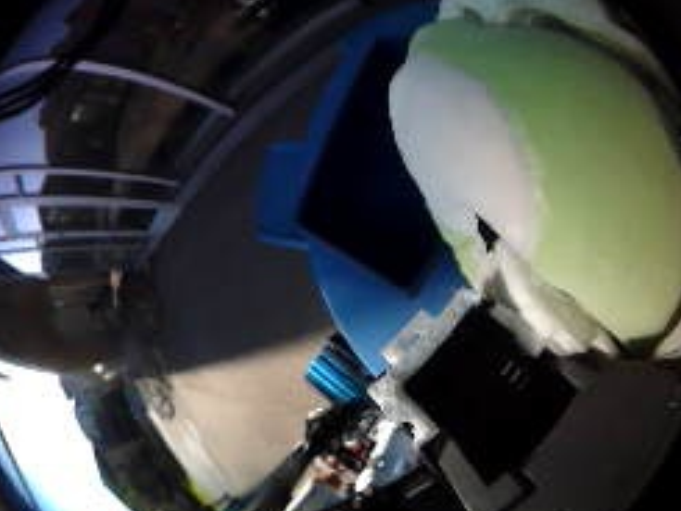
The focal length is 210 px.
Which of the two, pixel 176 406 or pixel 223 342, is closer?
pixel 223 342

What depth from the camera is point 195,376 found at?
2.48m

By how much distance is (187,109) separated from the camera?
1.38 m

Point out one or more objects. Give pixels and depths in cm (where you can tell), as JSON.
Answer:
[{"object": "blue container", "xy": [365, 201], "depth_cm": 38.9}, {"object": "green plush toy", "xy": [568, 181]}]

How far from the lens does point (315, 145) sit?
0.44 metres

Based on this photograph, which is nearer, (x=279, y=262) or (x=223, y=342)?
(x=279, y=262)

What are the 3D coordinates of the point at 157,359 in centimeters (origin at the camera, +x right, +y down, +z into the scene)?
(-396.1, 227.3, 330.0)

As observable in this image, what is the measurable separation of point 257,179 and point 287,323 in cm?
114.4

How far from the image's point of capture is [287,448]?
5.466 ft

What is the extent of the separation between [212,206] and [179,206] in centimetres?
69.8

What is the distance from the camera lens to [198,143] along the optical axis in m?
1.57

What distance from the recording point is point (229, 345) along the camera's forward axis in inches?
74.98

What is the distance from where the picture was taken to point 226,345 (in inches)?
76.07

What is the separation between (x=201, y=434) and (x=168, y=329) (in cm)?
239.1

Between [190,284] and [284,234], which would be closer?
[284,234]

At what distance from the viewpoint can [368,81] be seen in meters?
0.30

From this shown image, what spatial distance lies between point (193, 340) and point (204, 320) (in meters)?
0.60

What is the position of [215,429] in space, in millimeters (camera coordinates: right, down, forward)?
(-2038, 2891, 2487)
